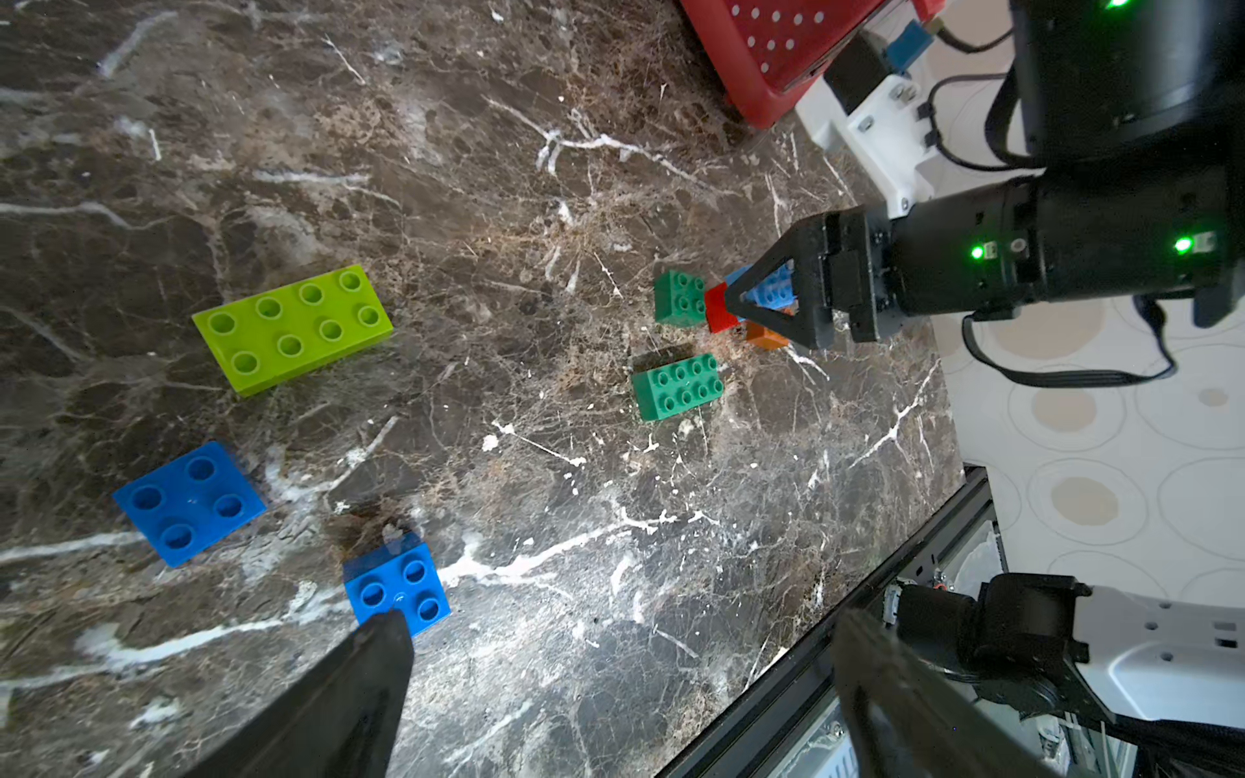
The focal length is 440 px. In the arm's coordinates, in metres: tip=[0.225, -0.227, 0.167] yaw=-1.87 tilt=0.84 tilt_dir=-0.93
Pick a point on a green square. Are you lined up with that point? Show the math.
Green square: at (676, 290)
Going straight down, the gripper lands at: (447, 542)
Gap right in the image ≈ 0.143 m
Gap up in the image ≈ 0.152 m
Image right, in the arm's axes = (cos(yaw), sin(yaw)) = (cos(-1.87), sin(-1.87)) = (-0.295, -0.956)
Image up, in the arm's axes = (-sin(yaw), cos(yaw)) = (0.956, -0.295)
Move = gap right · image right + gap up · image up = 0.143 · (-0.295, -0.956) + 0.152 · (0.956, -0.295) = (0.103, -0.182) m
Target = tip + move = (0.225, -0.227) + (0.103, -0.182) = (0.328, -0.409) m
Distance to move = √(0.103² + (-0.182)²) = 0.209 m
Lined up (within 0.02 m)? 0.209 ≥ 0.02, so no
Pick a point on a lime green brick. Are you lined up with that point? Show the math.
Lime green brick: at (279, 333)
Going straight down, the gripper lands at: (447, 542)
Gap right in the image ≈ -0.076 m
Gap up in the image ≈ 0.087 m
Image right, in the arm's axes = (cos(yaw), sin(yaw)) = (cos(-1.87), sin(-1.87)) = (-0.295, -0.956)
Image up, in the arm's axes = (-sin(yaw), cos(yaw)) = (0.956, -0.295)
Move = gap right · image right + gap up · image up = -0.076 · (-0.295, -0.956) + 0.087 · (0.956, -0.295) = (0.106, 0.047) m
Target = tip + move = (0.225, -0.227) + (0.106, 0.047) = (0.331, -0.180) m
Distance to move = √(0.106² + 0.047²) = 0.116 m
Lined up (within 0.02 m)? 0.116 ≥ 0.02, so no
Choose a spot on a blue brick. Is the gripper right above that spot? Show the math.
Blue brick: at (192, 500)
Going straight down, the gripper lands at: (447, 542)
Gap right in the image ≈ -0.096 m
Gap up in the image ≈ 0.024 m
Image right, in the arm's axes = (cos(yaw), sin(yaw)) = (cos(-1.87), sin(-1.87)) = (-0.295, -0.956)
Image up, in the arm's axes = (-sin(yaw), cos(yaw)) = (0.956, -0.295)
Move = gap right · image right + gap up · image up = -0.096 · (-0.295, -0.956) + 0.024 · (0.956, -0.295) = (0.051, 0.085) m
Target = tip + move = (0.225, -0.227) + (0.051, 0.085) = (0.276, -0.142) m
Distance to move = √(0.051² + 0.085²) = 0.099 m
Lined up (within 0.02 m)? 0.099 ≥ 0.02, so no
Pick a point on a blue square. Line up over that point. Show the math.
Blue square: at (771, 295)
Going straight down, the gripper lands at: (447, 542)
Gap right in the image ≈ 0.188 m
Gap up in the image ≈ 0.143 m
Image right, in the arm's axes = (cos(yaw), sin(yaw)) = (cos(-1.87), sin(-1.87)) = (-0.295, -0.956)
Image up, in the arm's axes = (-sin(yaw), cos(yaw)) = (0.956, -0.295)
Move = gap right · image right + gap up · image up = 0.188 · (-0.295, -0.956) + 0.143 · (0.956, -0.295) = (0.081, -0.222) m
Target = tip + move = (0.225, -0.227) + (0.081, -0.222) = (0.306, -0.449) m
Distance to move = √(0.081² + (-0.222)²) = 0.236 m
Lined up to begin with (within 0.02 m)? 0.236 ≥ 0.02, so no
